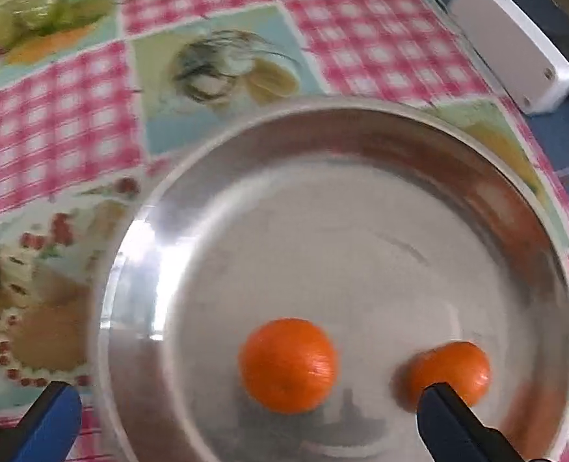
> So how far away from us is the round silver metal dish at pixel (379, 163) in this picture?
It's about 21.2 centimeters away.
> From where this photo was taken, how far away is point (543, 336)?
16.8 centimeters.
> Find the distance between point (36, 446) and the camera.
Looks like 6.8 centimeters.
